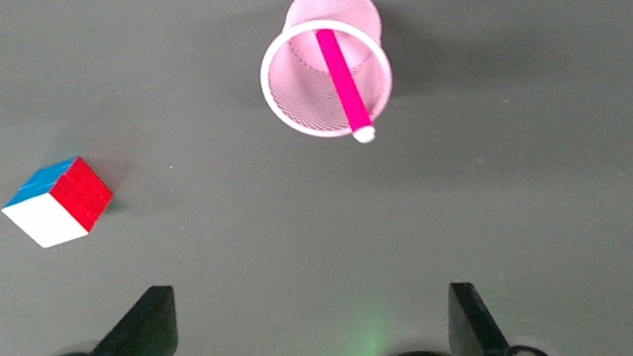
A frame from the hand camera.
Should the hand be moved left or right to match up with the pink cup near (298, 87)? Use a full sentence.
Relative to the end effector, the pink cup near (298, 87) falls on the left.
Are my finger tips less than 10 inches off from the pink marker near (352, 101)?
yes
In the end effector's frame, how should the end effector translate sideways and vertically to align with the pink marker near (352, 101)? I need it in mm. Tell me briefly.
Move 16 millimetres to the right and 73 millimetres up.
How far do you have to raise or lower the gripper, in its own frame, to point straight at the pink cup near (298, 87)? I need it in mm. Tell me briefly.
Go 84 millimetres up.
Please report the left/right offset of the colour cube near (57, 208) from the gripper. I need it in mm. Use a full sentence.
The lateral move that lines the hand up with the colour cube near (57, 208) is 272 millimetres to the left.
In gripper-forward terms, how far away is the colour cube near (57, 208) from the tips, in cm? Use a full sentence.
The colour cube near (57, 208) lies ahead of the gripper tips, along the gripper axis, by 29.0 centimetres.
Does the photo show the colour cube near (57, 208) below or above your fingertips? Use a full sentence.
In the photo, the colour cube near (57, 208) is above the fingertips.
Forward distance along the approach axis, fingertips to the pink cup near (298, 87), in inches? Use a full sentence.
The gripper's remaining advance to be level with the pink cup near (298, 87) is 8.8 inches.
